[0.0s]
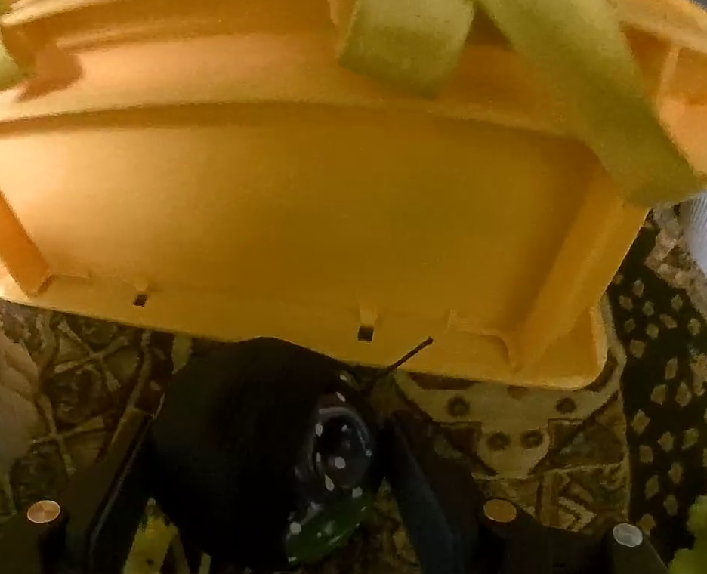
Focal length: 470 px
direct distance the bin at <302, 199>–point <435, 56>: 6.7 centimeters
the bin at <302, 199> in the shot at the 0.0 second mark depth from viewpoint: 13.2 centimeters
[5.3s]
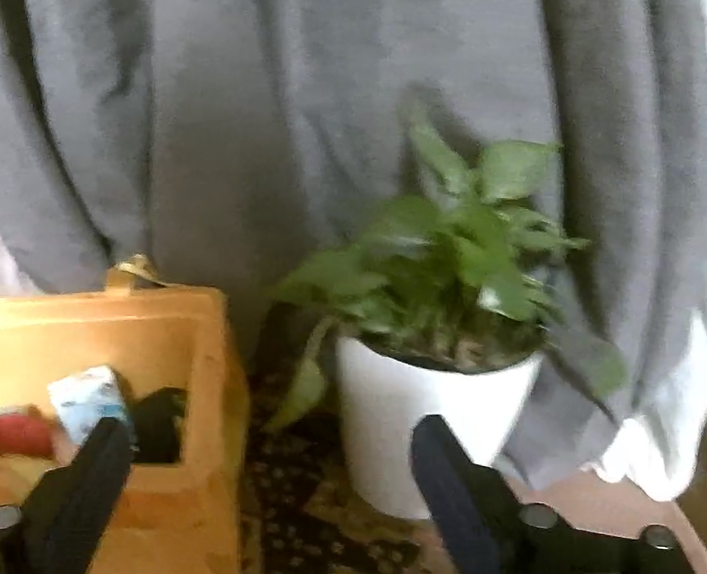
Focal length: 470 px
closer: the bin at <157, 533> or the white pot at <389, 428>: the bin
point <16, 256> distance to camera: 40.8 centimeters
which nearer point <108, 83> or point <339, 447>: point <108, 83>
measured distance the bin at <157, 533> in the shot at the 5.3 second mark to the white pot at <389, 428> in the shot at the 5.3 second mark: 15.2 centimeters
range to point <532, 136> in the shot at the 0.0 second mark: 10.2 centimeters
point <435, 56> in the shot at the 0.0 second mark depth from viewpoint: 7.4 centimeters
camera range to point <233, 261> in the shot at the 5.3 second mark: 35.6 centimeters
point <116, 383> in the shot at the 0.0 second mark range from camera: 17.0 centimeters
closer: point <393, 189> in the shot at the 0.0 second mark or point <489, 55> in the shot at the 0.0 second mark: point <489, 55> in the shot at the 0.0 second mark
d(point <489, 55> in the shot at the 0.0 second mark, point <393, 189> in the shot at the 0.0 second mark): 5.1 centimeters
